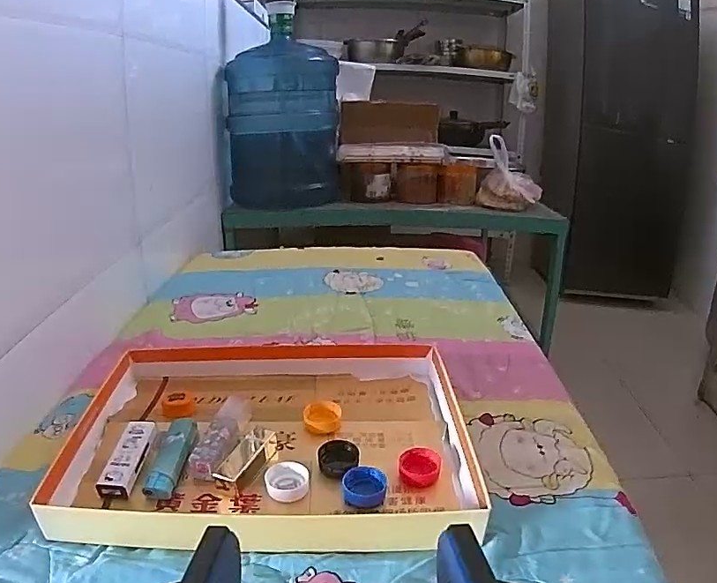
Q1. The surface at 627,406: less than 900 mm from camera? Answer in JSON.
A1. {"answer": false}

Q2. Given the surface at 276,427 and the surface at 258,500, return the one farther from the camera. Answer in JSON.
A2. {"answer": "surface at 276,427"}

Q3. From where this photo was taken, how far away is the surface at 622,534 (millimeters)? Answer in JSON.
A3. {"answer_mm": 319}

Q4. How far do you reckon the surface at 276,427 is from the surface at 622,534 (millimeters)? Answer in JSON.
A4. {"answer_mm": 282}

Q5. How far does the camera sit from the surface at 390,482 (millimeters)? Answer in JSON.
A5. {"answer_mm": 371}

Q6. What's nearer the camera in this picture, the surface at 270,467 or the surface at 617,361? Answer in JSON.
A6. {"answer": "surface at 270,467"}

